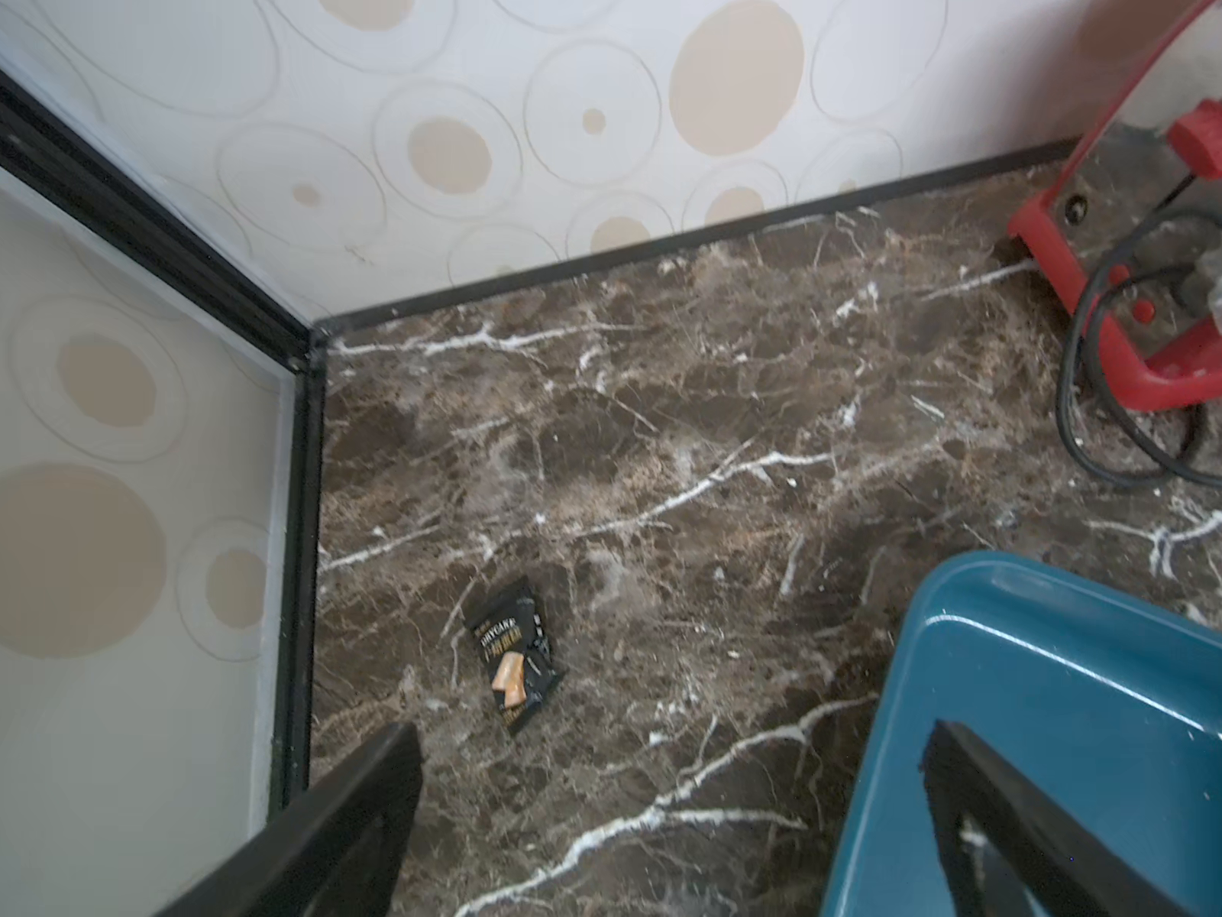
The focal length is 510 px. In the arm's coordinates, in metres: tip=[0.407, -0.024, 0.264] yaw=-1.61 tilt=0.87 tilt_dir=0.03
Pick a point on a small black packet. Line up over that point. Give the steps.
Small black packet: pixel (513, 653)
Where the gripper would land: (708, 704)
Gap right in the picture ≈ -0.123 m
Gap up in the picture ≈ 0.028 m
Picture right, in the arm's axes = (cos(yaw), sin(yaw)) = (cos(-1.61), sin(-1.61)) = (-0.039, -0.999)
Picture up, in the arm's axes = (-sin(yaw), cos(yaw)) = (0.999, -0.039)
Move = gap right × picture right + gap up × picture up = -0.123 × (-0.039, -0.999) + 0.028 × (0.999, -0.039) = (0.033, 0.122) m
New position = tip + move = (0.407, -0.024) + (0.033, 0.122) = (0.440, 0.098) m
Length of the move = √(0.033² + 0.122²) = 0.126 m
Lined up before moving (within 0.02 m)? 0.126 ≥ 0.02, so no
